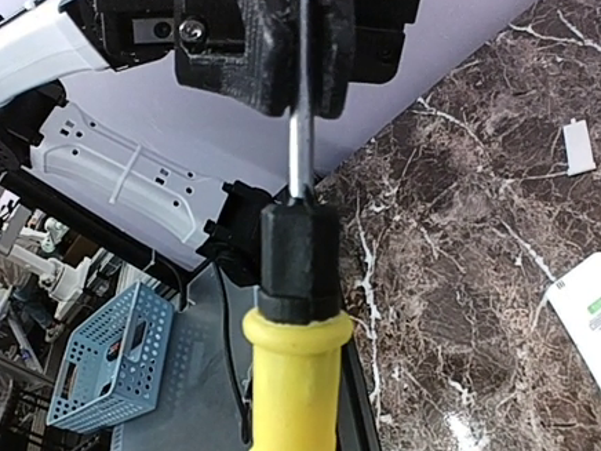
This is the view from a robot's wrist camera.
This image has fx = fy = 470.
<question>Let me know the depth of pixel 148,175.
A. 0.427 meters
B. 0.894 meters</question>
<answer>A</answer>
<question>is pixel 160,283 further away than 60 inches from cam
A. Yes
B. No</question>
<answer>B</answer>
